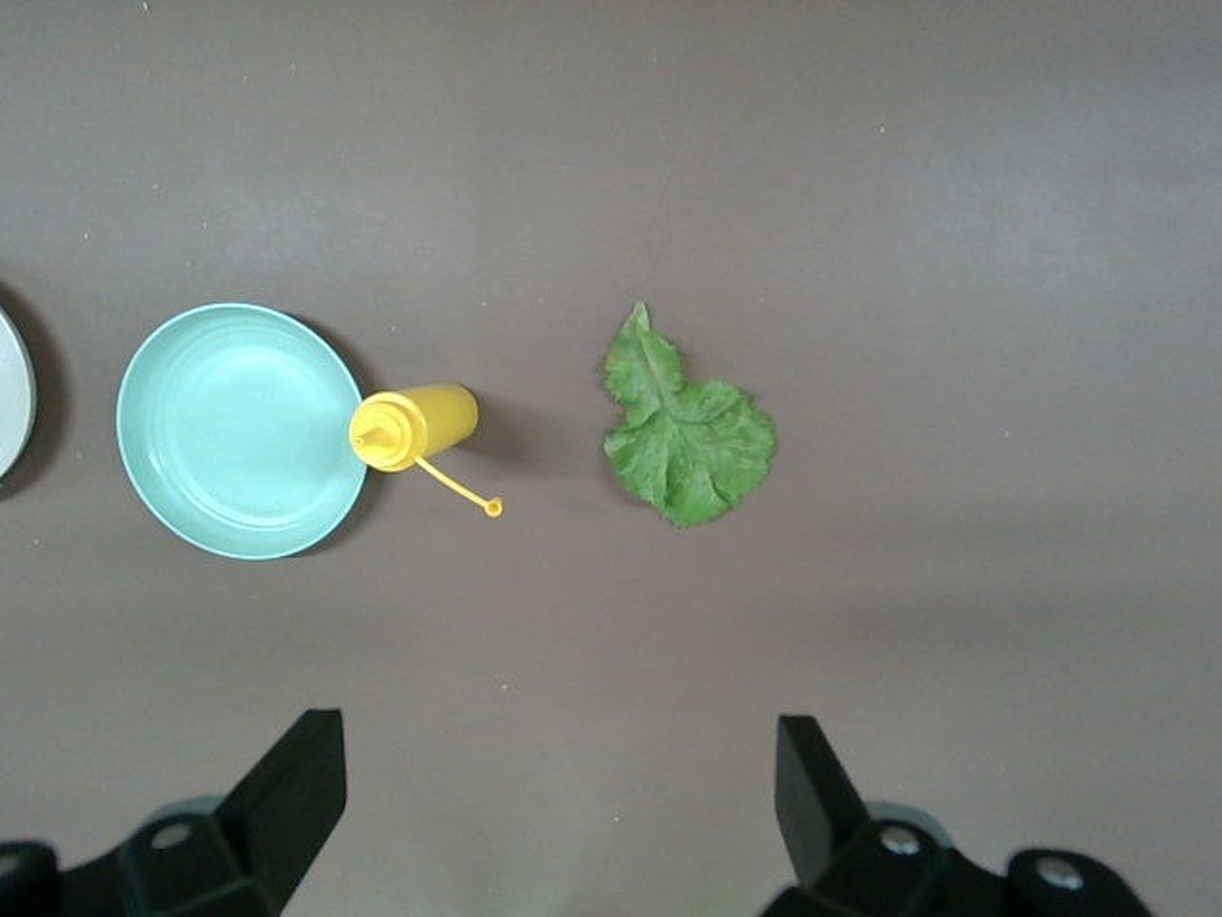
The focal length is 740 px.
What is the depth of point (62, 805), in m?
0.653
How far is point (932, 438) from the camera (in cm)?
56.3
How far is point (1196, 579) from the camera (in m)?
0.570
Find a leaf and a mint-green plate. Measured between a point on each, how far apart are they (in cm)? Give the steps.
Leaf: pixel (694, 447), depth ≈ 56.6 cm
Mint-green plate: pixel (239, 402), depth ≈ 57.9 cm
Difference in the image plane ≈ 35.8 cm
Depth difference = 57.9 - 56.6 = 1.3 cm
Distance = sqrt(difference in the image plane^2 + depth difference^2) = sqrt(35.8^2 + 1.3^2) = 35.8 cm
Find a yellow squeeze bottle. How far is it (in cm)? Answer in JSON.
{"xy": [401, 428], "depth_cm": 42.8}
